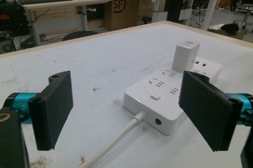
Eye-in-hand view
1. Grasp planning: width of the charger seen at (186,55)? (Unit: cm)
About 3.9 cm
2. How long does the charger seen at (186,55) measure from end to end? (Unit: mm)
About 60 mm
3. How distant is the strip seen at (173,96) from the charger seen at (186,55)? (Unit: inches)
About 3.4 in
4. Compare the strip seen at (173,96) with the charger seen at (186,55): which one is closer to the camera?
The strip
